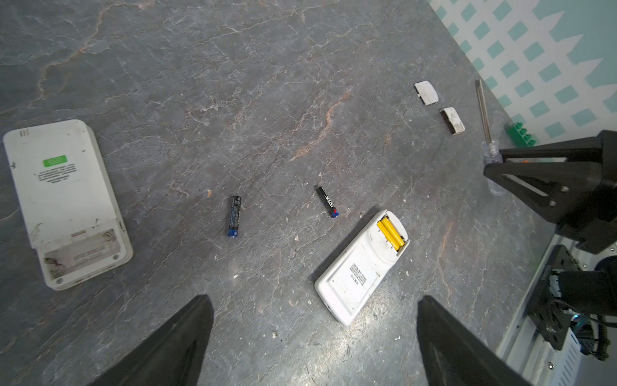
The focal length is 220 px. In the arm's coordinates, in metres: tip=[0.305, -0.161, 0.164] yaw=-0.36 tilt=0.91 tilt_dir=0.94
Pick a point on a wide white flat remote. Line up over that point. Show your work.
Wide white flat remote: pixel (67, 203)
Going straight down, the gripper lands at: (262, 295)
Error right in the picture ≈ -0.176 m
Error up in the picture ≈ 0.070 m
Picture right, in the arm's axes = (cos(yaw), sin(yaw)) = (cos(-0.36), sin(-0.36)) = (0.936, -0.352)
Picture up, in the arm's axes = (-sin(yaw), cos(yaw)) = (0.352, 0.936)
Move = error right × picture right + error up × picture up = -0.176 × (0.936, -0.352) + 0.070 × (0.352, 0.936) = (-0.140, 0.127) m
Target = tip + move = (0.305, -0.161) + (-0.140, 0.127) = (0.165, -0.034) m
Length of the move = √((-0.140)² + 0.127²) = 0.189 m
Already lined up (within 0.02 m)? 0.189 ≥ 0.02, so no
